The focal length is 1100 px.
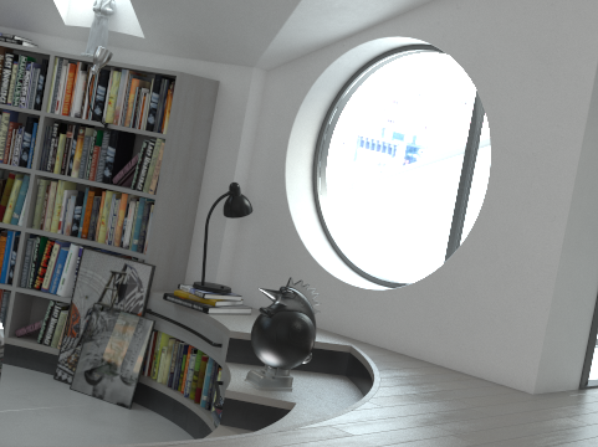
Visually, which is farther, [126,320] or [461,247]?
[126,320]

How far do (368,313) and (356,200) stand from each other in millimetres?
20509

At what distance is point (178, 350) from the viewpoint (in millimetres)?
6613

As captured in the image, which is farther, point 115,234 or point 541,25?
point 115,234

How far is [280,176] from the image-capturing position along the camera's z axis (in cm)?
685

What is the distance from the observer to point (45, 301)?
757 cm

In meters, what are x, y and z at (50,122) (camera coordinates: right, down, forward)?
(-1.62, -0.66, 7.31)

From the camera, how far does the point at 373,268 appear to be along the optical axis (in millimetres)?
26510

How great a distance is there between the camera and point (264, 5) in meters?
6.20

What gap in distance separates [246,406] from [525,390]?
1457mm

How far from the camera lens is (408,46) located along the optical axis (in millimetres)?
6597

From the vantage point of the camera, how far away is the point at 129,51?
7.42 metres

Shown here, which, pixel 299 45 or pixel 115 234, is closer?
pixel 299 45

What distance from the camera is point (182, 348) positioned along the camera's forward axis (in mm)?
6603

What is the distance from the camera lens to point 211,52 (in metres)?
7.01

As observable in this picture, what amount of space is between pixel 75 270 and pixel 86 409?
3.53 ft

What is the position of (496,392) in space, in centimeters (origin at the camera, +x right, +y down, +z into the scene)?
(99, 85, 547)

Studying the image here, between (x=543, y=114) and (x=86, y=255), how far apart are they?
3076 mm

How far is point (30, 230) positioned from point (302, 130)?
1.89 m

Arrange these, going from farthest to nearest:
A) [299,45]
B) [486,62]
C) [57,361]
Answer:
[57,361] → [299,45] → [486,62]

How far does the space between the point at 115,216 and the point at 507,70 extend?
2.73m

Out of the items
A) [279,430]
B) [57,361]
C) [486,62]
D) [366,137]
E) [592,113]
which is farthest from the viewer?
[366,137]

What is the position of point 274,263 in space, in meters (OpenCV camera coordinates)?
(-0.15, 0.25, 6.83)
